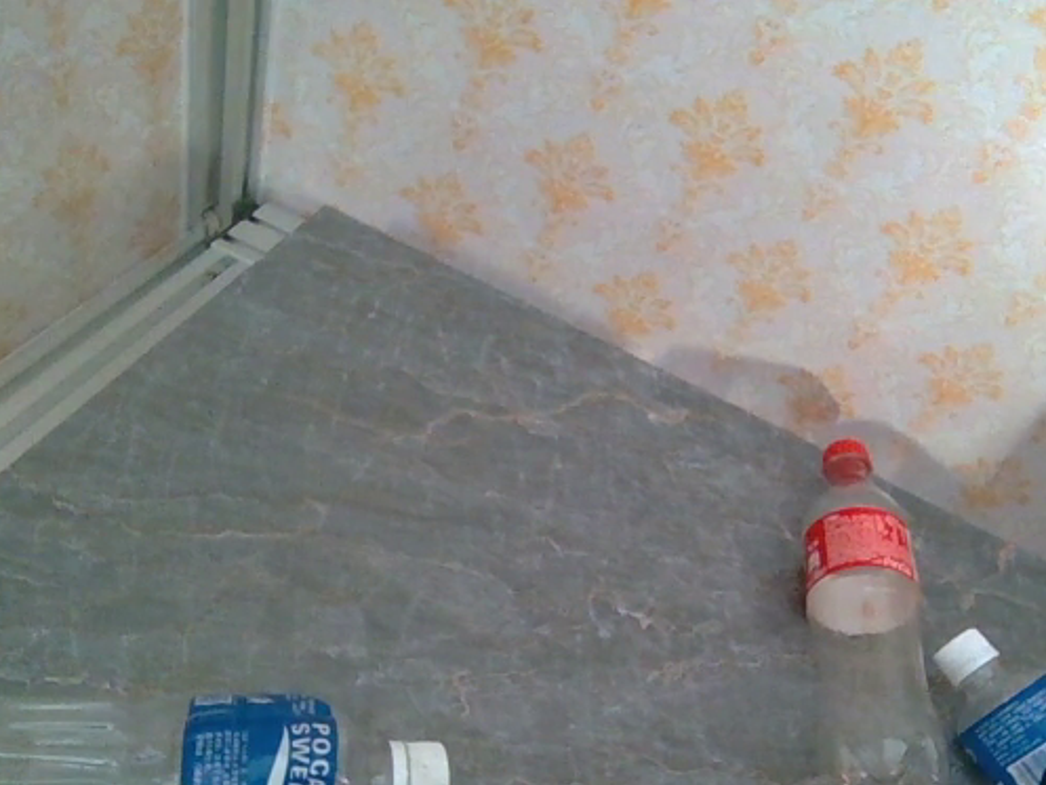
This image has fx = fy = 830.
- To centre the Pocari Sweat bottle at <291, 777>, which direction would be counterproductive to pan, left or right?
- right
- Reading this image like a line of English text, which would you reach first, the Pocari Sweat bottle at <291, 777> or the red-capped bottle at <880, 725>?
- the Pocari Sweat bottle
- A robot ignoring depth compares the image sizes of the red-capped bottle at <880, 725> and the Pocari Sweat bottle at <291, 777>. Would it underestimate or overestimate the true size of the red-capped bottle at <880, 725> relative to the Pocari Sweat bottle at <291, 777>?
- underestimate
